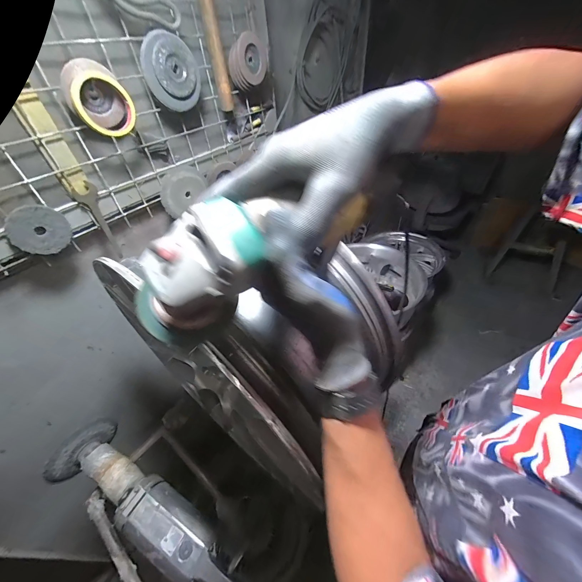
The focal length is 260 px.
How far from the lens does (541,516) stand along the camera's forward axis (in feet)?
0.54

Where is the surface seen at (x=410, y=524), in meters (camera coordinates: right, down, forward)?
(0.102, 0.199, 0.222)

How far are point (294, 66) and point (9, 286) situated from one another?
96.5 cm

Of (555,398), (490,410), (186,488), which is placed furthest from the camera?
(186,488)

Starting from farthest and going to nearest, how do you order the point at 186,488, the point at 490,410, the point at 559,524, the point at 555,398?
the point at 186,488, the point at 490,410, the point at 555,398, the point at 559,524

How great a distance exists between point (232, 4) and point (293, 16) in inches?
13.93

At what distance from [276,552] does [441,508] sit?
2.406 feet

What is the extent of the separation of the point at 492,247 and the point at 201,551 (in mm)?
2104

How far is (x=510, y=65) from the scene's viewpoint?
233 millimetres

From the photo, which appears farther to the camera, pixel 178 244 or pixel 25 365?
pixel 25 365

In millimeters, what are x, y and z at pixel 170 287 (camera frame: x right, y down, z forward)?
(-89, -3, 193)

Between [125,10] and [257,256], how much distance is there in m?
0.56

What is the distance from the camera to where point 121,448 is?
0.83m

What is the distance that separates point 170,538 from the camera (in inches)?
17.24

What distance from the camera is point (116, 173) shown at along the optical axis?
0.52 meters

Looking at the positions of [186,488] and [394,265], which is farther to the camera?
[394,265]

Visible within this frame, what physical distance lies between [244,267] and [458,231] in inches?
76.83

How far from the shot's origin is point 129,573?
1.479 ft

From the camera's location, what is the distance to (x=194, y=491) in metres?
0.66

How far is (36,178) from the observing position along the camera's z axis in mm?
431

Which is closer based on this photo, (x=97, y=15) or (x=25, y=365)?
(x=97, y=15)

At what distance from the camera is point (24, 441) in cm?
57.1

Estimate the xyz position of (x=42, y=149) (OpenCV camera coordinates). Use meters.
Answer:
(-0.406, -0.231, 0.426)
